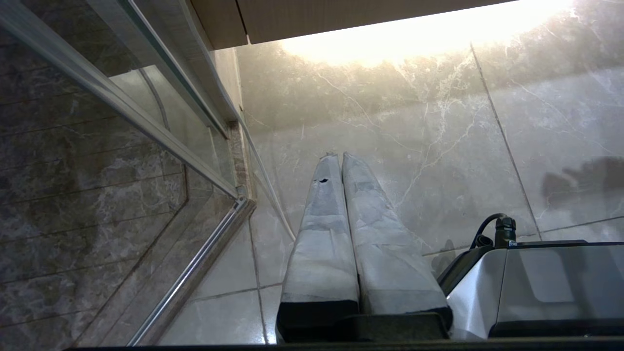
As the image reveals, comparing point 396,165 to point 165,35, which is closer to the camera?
point 165,35

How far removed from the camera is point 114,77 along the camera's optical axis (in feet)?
0.811

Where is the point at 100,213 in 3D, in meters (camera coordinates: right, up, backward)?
(-0.404, -0.064, -0.618)

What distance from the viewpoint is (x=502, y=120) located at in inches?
27.24

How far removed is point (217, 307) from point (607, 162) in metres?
0.855

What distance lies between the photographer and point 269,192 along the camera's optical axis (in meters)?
0.658

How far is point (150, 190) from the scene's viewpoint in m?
0.634

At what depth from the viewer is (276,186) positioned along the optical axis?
0.662m

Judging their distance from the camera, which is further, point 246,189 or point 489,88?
point 489,88

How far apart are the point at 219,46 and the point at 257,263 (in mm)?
393

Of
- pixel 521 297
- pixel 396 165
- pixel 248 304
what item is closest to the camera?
pixel 521 297

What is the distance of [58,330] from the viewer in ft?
1.853

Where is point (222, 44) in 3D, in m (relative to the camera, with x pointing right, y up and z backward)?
(-0.136, 0.216, -0.501)

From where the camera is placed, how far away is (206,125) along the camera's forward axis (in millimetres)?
525

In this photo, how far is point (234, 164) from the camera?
2.083 ft

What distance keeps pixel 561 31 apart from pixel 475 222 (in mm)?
531

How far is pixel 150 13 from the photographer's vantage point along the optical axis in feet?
1.135

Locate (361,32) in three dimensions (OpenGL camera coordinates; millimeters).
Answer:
(127, 347, -736)

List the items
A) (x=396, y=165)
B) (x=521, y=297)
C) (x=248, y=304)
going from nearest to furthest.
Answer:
(x=521, y=297), (x=248, y=304), (x=396, y=165)

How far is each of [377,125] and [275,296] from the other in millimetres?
414

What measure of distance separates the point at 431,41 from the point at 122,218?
782mm

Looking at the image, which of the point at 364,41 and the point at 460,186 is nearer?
the point at 460,186

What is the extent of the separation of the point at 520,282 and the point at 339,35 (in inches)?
23.60
